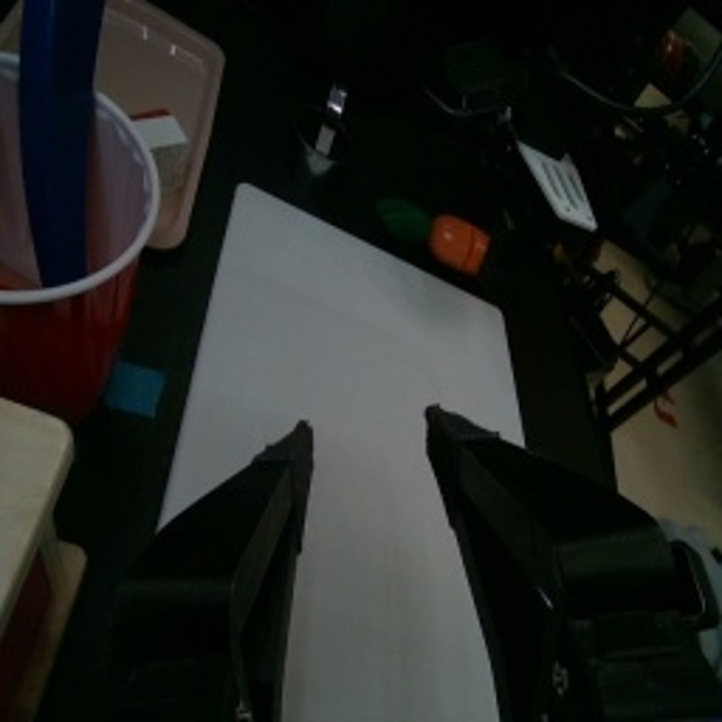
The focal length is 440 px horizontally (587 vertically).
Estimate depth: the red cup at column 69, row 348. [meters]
Maybe 0.174 meters.
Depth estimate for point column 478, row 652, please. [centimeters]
Somewhere near 28.5 centimeters.
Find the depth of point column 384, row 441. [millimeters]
About 321 millimeters from the camera.
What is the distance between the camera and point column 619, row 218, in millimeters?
Close to 680 millimeters.
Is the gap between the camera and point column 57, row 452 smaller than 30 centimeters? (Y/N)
Y
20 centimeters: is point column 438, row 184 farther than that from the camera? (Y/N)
Y
